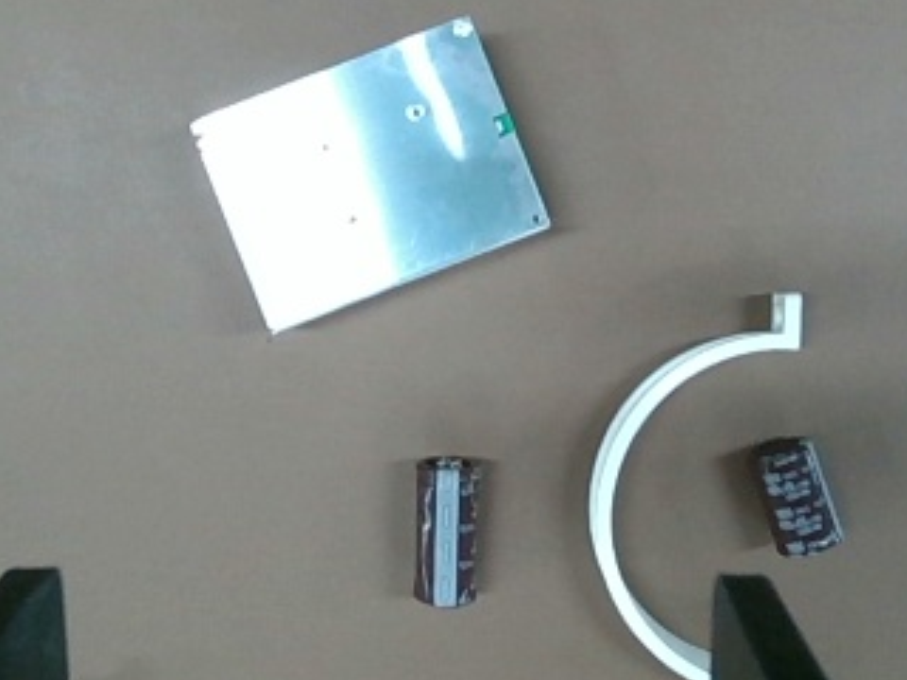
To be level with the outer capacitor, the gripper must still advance 12.3 inches.
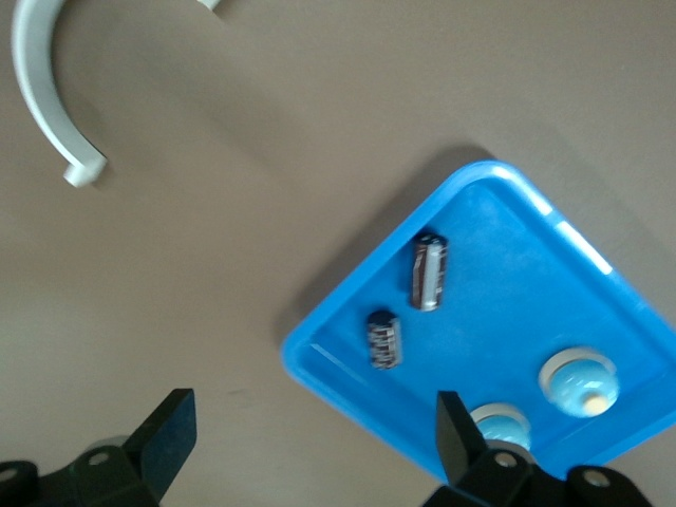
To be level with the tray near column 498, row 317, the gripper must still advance 8.5 inches.
